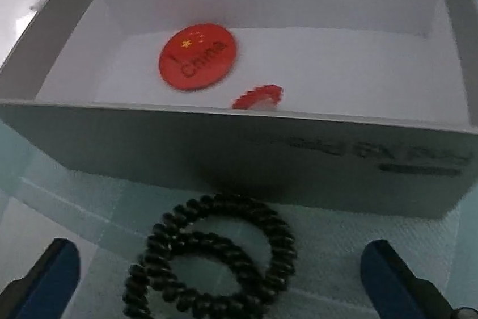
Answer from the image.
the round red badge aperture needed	4.2 cm
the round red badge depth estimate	17.0 cm
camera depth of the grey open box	8.7 cm
